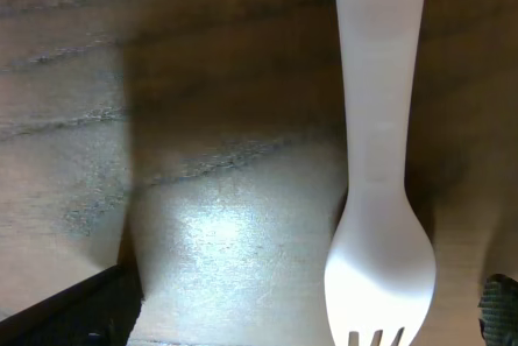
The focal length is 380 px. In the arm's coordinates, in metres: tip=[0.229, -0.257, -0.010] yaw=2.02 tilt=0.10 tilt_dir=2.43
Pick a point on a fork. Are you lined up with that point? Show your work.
Fork: pixel (381, 266)
Where the gripper would land: (304, 292)
Offset right in the image ≈ 0.016 m
Offset up in the image ≈ 0.015 m
Image right, in the arm's axes = (cos(yaw), sin(yaw)) = (cos(2.02), sin(2.02)) = (-0.434, 0.901)
Image up, in the arm's axes = (-sin(yaw), cos(yaw)) = (-0.901, -0.434)
Move = offset right × image right + offset up × image up = 0.016 × (-0.434, 0.901) + 0.015 × (-0.901, -0.434) = (-0.020, 0.008) m
Goal = tip + move = (0.229, -0.257) + (-0.020, 0.008) = (0.209, -0.249) m
Distance to move = √((-0.020)² + 0.008²) = 0.022 m
Lined up (within 0.02 m)? 0.022 ≥ 0.02, so no
